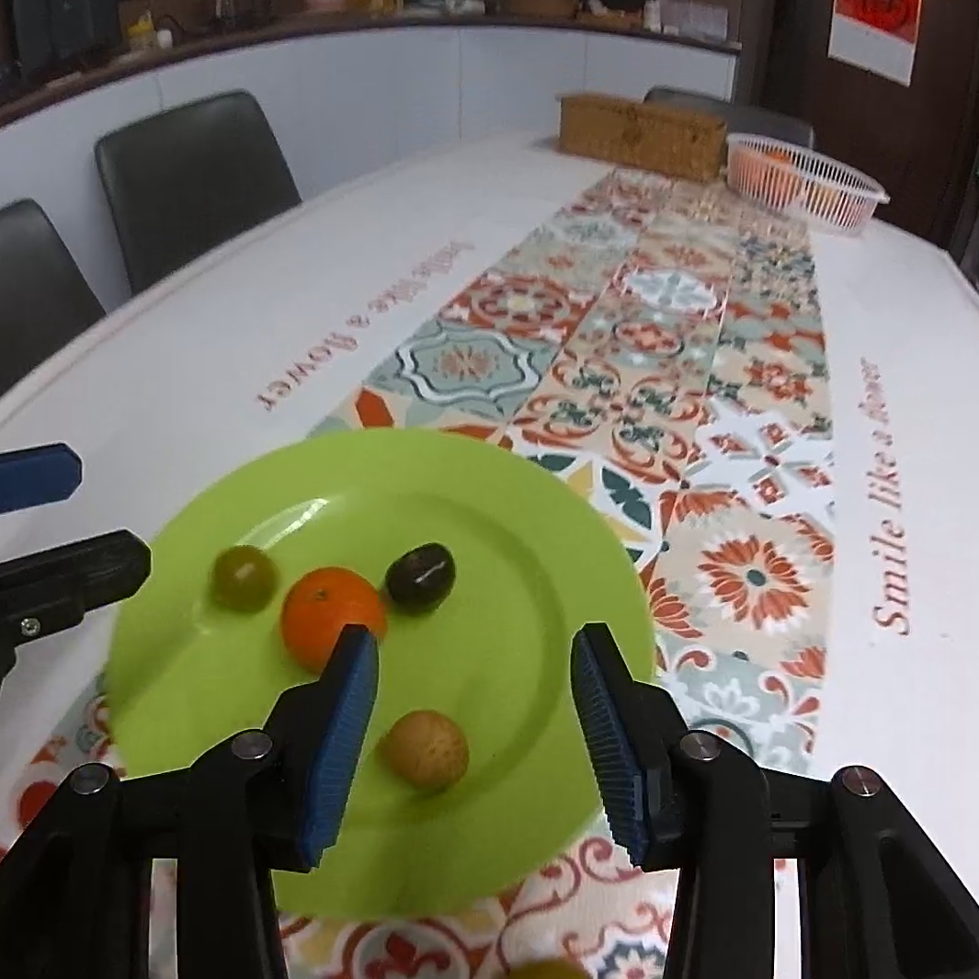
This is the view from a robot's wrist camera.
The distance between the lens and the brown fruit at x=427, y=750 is 16.9 centimetres.
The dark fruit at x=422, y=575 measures 2.9 centimetres across.
